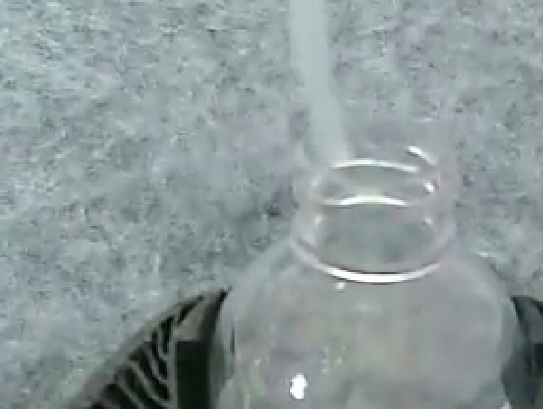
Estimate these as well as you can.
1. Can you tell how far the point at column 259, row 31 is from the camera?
~28.0cm.
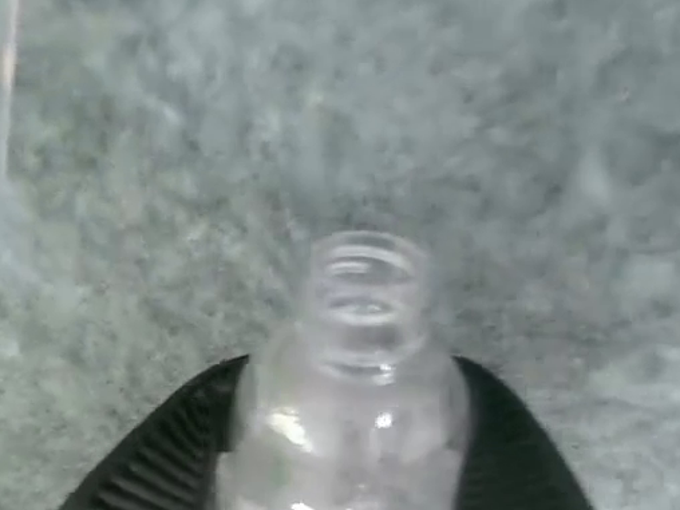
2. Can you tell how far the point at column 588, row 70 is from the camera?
~9.8cm.
